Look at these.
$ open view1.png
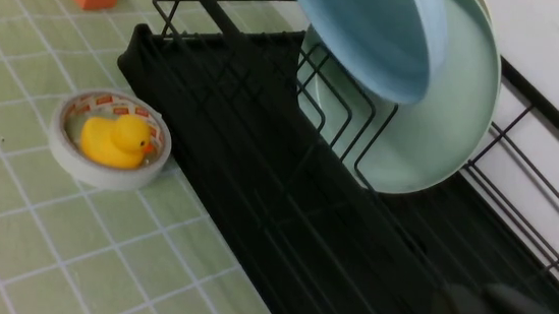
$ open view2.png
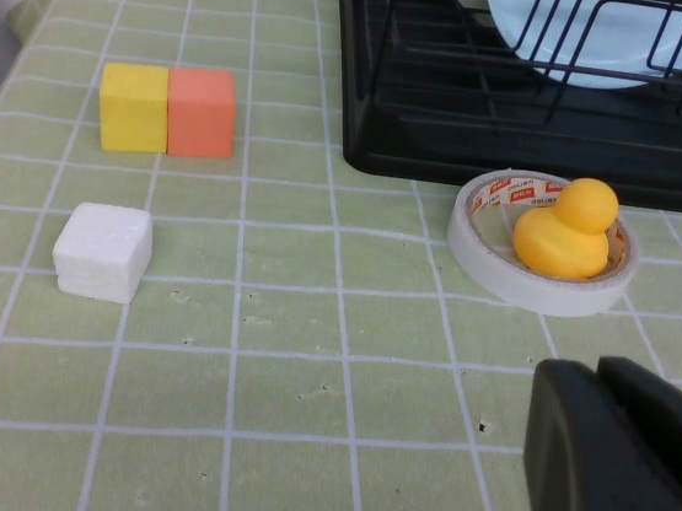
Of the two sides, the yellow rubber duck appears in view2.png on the right.
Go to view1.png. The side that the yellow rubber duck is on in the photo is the left.
